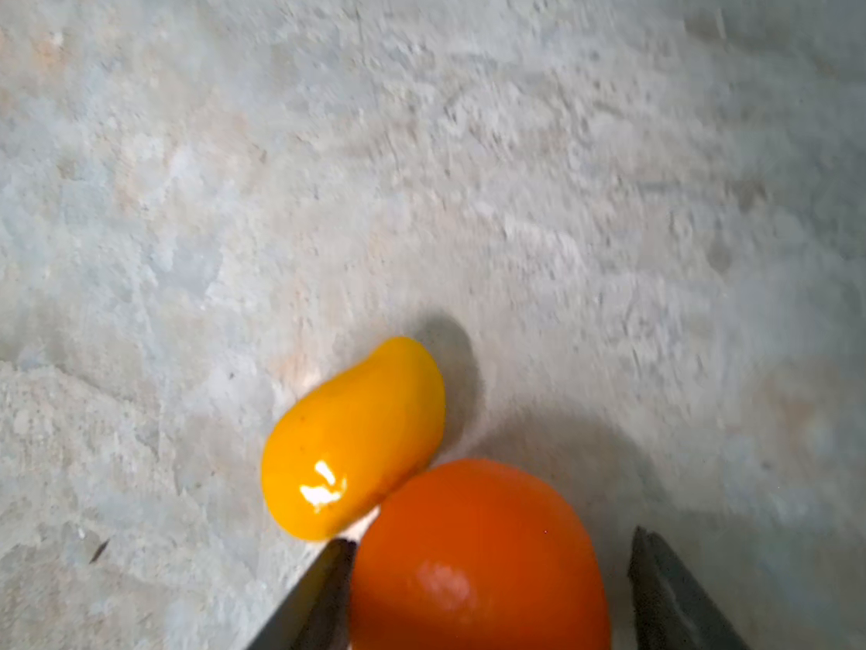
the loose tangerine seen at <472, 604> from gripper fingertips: 2 centimeters
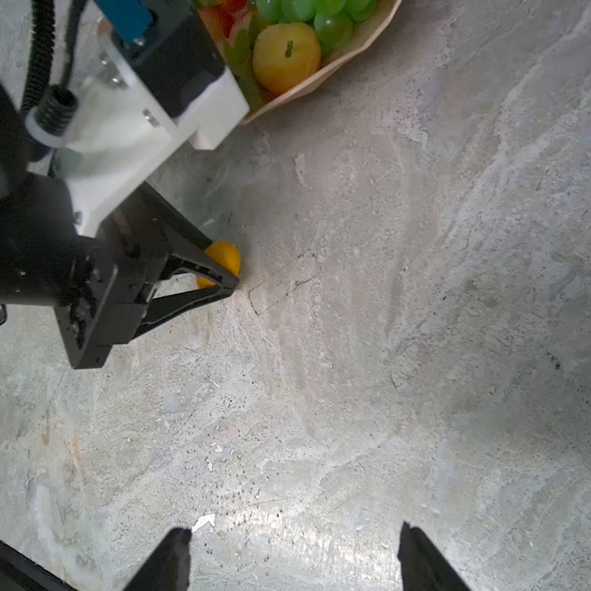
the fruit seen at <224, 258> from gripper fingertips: 19 centimeters
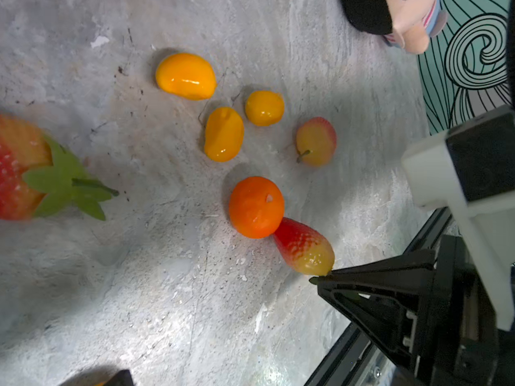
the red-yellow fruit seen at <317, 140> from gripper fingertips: 20 centimeters
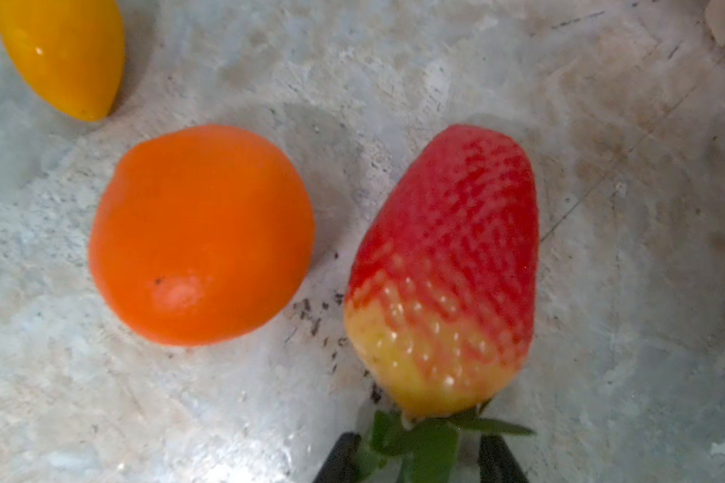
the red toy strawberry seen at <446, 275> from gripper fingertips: 5 centimeters
